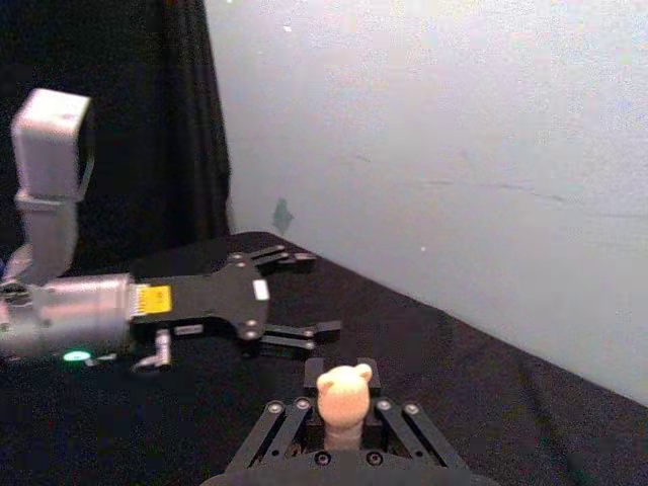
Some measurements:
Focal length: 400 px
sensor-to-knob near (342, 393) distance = 5 inches
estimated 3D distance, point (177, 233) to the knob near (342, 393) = 35 inches
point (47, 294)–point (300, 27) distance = 21 inches
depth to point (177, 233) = 37 inches
